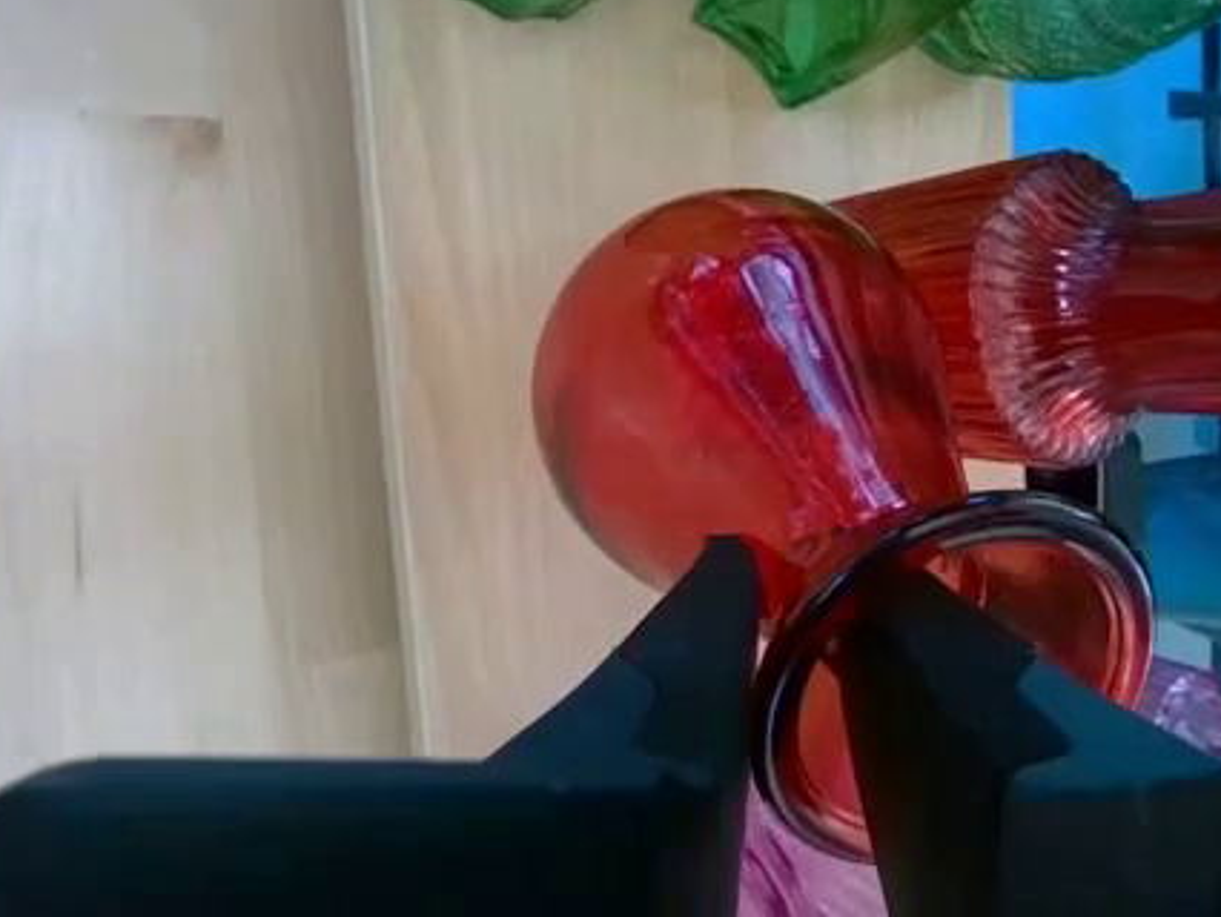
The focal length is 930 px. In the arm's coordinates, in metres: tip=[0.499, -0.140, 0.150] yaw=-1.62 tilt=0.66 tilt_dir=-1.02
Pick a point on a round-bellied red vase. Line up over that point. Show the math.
Round-bellied red vase: at (695, 388)
Where the gripper would land: (478, 502)
Offset right in the image ≈ -0.005 m (measured parallel to the ground, though from here the point appears right of the landing spot)
Offset up in the image ≈ 0.022 m
Image right, in the arm's axes = (cos(yaw), sin(yaw)) = (cos(-1.62), sin(-1.62)) = (-0.049, -0.999)
Image up, in the arm's axes = (-sin(yaw), cos(yaw)) = (0.999, -0.049)
Move = offset right · image right + offset up · image up = -0.005 · (-0.049, -0.999) + 0.022 · (0.999, -0.049) = (0.022, 0.004) m
Goal = tip + move = (0.499, -0.140) + (0.022, 0.004) = (0.521, -0.136) m
Length of the move = √(0.022² + 0.004²) = 0.022 m
Lined up to begin with (within 0.02 m)? 0.022 ≥ 0.02, so no
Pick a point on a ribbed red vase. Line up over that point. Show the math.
Ribbed red vase: at (1036, 302)
Where the gripper would land: (478, 502)
Offset right in the image ≈ 0.067 m
Offset up in the image ≈ 0.038 m
Image right, in the arm's axes = (cos(yaw), sin(yaw)) = (cos(-1.62), sin(-1.62)) = (-0.049, -0.999)
Image up, in the arm's axes = (-sin(yaw), cos(yaw)) = (0.999, -0.049)
Move = offset right · image right + offset up · image up = 0.067 · (-0.049, -0.999) + 0.038 · (0.999, -0.049) = (0.035, -0.069) m
Goal = tip + move = (0.499, -0.140) + (0.035, -0.069) = (0.534, -0.209) m
Length of the move = √(0.035² + (-0.069)²) = 0.077 m
Lined up to begin with (within 0.02 m)? 0.077 ≥ 0.02, so no
